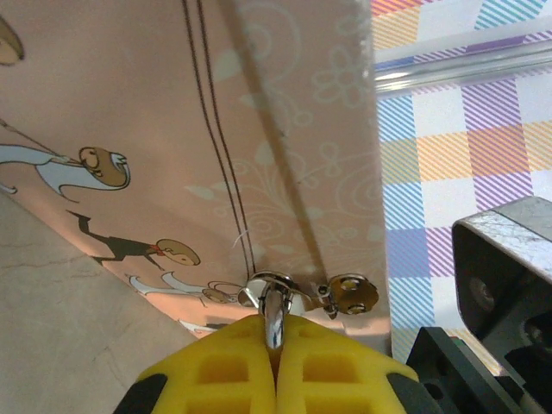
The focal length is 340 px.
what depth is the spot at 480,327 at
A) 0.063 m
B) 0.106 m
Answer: B) 0.106 m
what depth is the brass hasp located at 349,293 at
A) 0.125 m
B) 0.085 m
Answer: B) 0.085 m
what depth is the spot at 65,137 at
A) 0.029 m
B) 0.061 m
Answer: B) 0.061 m
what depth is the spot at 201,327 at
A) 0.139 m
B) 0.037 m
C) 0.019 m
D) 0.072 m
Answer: A) 0.139 m
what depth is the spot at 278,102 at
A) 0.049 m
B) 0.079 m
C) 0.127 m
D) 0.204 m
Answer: A) 0.049 m
